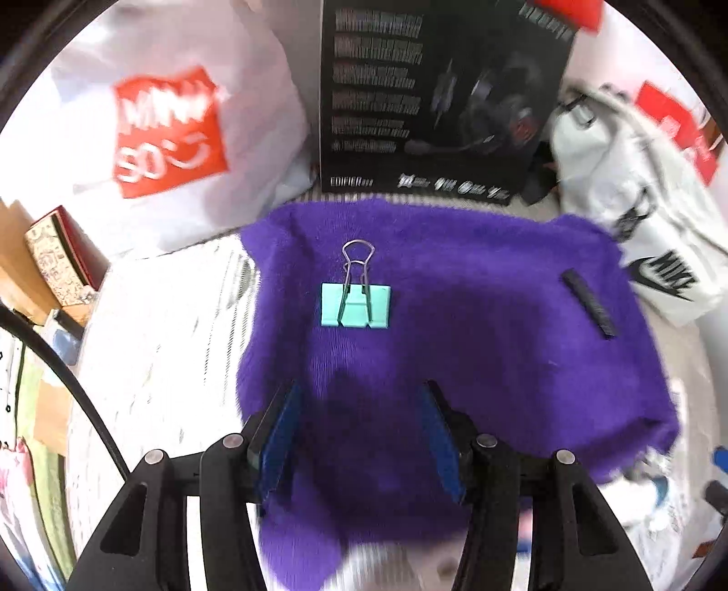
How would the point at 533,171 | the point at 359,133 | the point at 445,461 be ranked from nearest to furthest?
the point at 445,461 < the point at 359,133 < the point at 533,171

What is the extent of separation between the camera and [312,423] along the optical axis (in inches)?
5.67

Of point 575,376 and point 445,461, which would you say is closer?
point 445,461

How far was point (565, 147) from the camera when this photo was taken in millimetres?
212

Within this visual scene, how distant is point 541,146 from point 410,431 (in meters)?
0.391

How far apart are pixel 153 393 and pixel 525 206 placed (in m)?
0.414

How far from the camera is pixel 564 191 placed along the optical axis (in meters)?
0.252

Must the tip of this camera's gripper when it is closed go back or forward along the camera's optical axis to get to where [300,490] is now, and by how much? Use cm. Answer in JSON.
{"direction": "back", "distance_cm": 2.6}

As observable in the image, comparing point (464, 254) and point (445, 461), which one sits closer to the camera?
point (445, 461)

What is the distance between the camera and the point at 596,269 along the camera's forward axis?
0.695 ft

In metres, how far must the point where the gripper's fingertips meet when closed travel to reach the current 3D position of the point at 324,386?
0.033

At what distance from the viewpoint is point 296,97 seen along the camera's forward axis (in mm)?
156

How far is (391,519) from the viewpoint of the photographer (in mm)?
119

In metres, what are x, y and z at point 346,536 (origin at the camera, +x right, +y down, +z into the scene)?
(-0.007, 0.116, 0.113)

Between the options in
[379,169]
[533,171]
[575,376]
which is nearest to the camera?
[575,376]

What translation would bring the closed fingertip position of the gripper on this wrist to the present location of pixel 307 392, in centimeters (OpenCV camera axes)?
(-2.9, 0.8, 2.2)

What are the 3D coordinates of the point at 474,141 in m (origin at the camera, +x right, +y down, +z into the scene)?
(0.103, -0.157, 0.200)

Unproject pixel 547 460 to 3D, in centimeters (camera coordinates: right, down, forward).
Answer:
(6.0, 4.6, 6.6)

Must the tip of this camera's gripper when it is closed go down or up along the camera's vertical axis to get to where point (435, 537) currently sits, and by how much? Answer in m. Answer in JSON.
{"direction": "down", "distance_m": 0.088}

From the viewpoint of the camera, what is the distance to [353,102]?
0.561 ft

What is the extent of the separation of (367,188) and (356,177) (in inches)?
0.63

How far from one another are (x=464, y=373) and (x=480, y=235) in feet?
0.371

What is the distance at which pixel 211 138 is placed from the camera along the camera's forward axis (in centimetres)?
12.0

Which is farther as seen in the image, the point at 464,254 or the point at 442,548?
the point at 464,254

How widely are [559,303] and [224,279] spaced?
0.278 m

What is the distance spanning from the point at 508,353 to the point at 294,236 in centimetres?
16.6

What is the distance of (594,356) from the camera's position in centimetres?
17.3
